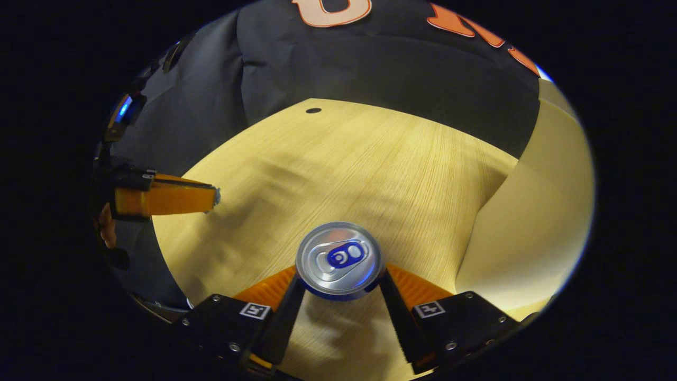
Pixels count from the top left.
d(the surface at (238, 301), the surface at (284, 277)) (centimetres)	5.3
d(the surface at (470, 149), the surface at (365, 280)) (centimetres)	48.6
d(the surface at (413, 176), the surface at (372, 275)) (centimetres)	24.9
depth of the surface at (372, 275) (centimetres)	10.4
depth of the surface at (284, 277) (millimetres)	115
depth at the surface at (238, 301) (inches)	2.5
